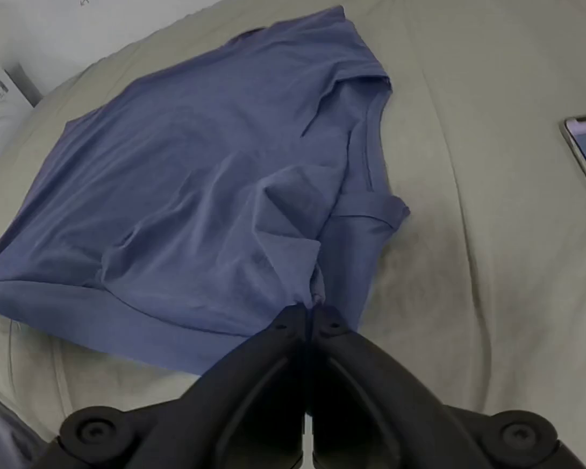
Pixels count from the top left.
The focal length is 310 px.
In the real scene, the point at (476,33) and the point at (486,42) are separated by 0.027 m, point to point.
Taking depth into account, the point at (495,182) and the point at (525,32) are 0.262 m apart.
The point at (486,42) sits 0.264 m from the camera.
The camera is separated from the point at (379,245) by 0.195 m.
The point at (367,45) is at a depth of 0.329 m.
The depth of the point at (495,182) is 0.194 m.
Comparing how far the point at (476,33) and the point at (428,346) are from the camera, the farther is the point at (476,33).
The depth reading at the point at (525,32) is 0.249 m.
